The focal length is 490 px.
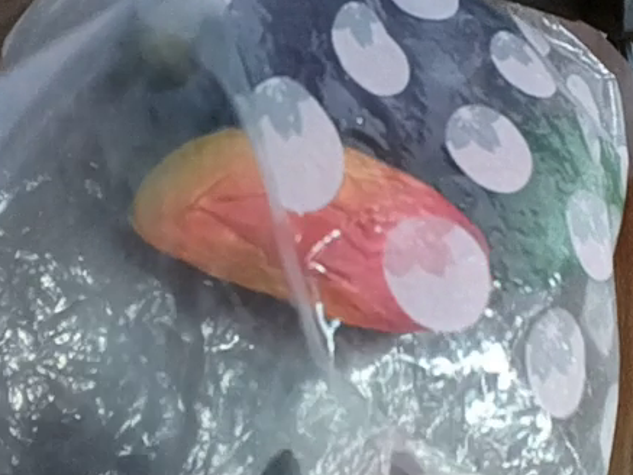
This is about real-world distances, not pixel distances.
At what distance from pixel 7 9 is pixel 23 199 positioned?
0.267 feet

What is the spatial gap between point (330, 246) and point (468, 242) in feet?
0.11

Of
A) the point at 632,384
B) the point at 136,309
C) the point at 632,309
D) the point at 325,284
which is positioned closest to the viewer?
the point at 325,284

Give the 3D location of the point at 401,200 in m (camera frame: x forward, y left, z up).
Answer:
(0.110, -0.019, 0.008)

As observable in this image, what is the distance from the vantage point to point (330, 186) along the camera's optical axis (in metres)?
0.11

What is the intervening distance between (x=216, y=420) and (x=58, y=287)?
5.6 centimetres

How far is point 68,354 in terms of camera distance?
4.54 inches

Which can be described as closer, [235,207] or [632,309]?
[235,207]

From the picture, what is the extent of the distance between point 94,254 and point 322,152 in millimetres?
69

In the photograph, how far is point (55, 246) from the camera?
12.3 cm

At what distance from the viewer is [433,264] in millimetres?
108

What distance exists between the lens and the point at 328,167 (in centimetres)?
10.7

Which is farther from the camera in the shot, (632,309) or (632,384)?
(632,309)

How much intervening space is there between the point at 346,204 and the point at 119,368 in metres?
0.07

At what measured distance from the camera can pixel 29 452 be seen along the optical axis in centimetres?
10.3

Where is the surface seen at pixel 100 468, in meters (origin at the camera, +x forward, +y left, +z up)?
(0.109, 0.057, -0.060)

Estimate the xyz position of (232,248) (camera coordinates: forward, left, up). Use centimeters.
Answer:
(10.8, 1.9, -0.2)

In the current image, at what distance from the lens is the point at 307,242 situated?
103 millimetres

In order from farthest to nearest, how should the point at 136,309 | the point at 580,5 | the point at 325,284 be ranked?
1. the point at 580,5
2. the point at 136,309
3. the point at 325,284

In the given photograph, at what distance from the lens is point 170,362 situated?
0.12m

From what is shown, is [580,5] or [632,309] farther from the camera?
[632,309]

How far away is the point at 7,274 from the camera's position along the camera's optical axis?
115 millimetres
